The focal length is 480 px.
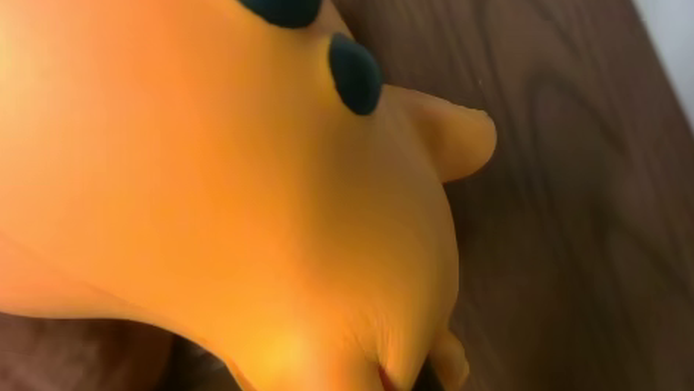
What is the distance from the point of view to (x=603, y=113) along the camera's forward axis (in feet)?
1.106

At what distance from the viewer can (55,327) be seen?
16.9 cm

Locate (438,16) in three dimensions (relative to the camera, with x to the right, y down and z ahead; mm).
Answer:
(61, -118, 311)

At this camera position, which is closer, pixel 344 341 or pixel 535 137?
pixel 344 341

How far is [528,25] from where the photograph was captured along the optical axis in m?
0.326

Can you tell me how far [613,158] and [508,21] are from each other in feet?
0.409

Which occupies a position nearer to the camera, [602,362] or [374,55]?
[374,55]

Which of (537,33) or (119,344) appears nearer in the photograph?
(119,344)

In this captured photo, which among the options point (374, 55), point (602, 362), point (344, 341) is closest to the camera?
point (344, 341)

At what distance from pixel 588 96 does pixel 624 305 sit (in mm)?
151

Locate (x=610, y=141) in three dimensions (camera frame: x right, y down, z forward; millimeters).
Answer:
(191, -39, 337)

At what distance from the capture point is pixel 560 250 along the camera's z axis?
1.060ft

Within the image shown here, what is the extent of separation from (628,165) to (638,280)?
8.3cm

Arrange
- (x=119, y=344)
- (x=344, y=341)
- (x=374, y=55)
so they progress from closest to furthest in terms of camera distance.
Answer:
1. (x=344, y=341)
2. (x=119, y=344)
3. (x=374, y=55)

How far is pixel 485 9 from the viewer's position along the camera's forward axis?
31.9 centimetres

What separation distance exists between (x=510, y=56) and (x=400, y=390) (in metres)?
0.301

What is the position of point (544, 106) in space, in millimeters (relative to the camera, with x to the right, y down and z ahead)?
(138, -62, 326)

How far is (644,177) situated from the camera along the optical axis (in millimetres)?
342

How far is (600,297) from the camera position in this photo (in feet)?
1.077

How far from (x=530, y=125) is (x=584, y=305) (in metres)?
0.130

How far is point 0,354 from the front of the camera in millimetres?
167

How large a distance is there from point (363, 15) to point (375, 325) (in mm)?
265

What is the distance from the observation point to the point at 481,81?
1.037ft
